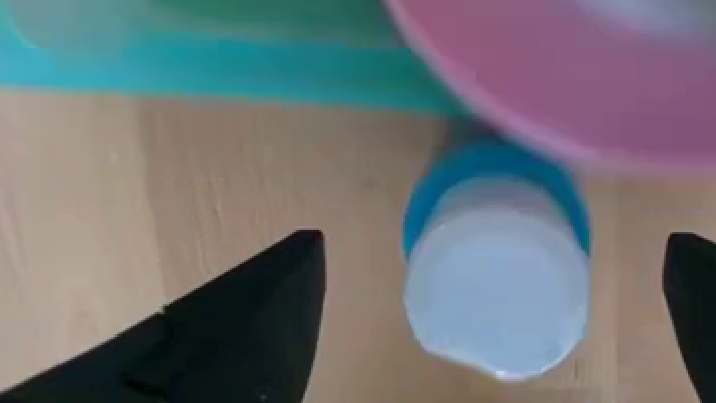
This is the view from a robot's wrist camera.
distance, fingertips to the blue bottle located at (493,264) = 1.8 cm.
